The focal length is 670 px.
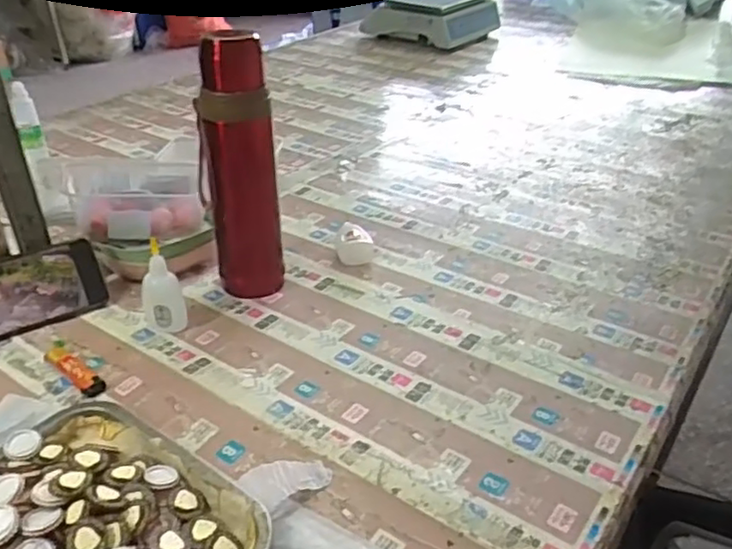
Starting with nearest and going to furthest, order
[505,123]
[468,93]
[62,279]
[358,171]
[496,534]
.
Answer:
[496,534] → [62,279] → [358,171] → [505,123] → [468,93]

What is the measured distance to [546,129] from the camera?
1.24m

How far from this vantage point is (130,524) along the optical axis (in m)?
0.45

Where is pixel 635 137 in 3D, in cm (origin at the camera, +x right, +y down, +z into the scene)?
(47.8, -24.2, 118.3)

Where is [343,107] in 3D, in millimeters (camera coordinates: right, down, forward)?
(-45, -330, 1320)

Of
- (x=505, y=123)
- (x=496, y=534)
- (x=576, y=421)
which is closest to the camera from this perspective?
(x=496, y=534)

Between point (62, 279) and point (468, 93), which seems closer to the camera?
point (62, 279)

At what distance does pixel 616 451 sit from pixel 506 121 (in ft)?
2.82

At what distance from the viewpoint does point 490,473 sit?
0.53m

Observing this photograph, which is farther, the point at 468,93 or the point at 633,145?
the point at 468,93

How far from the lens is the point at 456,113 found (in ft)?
4.27

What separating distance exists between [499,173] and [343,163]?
0.25 meters

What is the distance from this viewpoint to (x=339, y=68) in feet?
5.05

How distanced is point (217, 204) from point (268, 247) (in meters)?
0.07

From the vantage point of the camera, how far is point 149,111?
4.287 feet

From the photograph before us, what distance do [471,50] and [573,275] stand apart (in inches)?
42.12

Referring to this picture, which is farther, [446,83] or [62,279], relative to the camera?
[446,83]

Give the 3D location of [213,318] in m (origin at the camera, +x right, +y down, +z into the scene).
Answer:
(-0.162, 0.047, 0.708)

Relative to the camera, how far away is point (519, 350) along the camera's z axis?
66.0 centimetres

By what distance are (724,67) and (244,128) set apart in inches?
53.25

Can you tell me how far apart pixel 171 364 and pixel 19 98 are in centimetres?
62.1

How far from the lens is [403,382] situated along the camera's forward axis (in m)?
0.62

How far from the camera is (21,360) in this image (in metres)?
0.65
